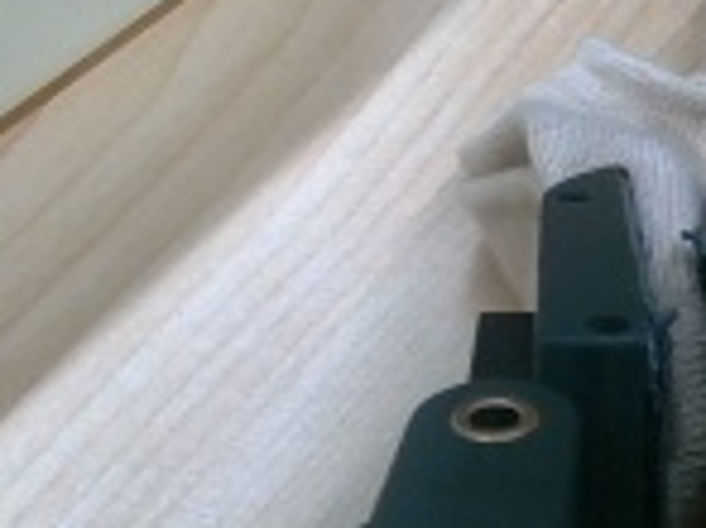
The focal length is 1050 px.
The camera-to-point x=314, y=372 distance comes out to 16.2 cm.
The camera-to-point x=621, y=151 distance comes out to 14.0 cm.
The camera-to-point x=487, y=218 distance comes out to 16.6 cm.
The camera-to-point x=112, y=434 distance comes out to 16.0 cm.
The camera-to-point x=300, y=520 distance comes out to 14.9 cm.
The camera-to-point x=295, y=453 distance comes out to 15.5 cm.
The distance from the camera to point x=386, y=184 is 18.0 cm.
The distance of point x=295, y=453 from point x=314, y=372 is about 1.3 cm.
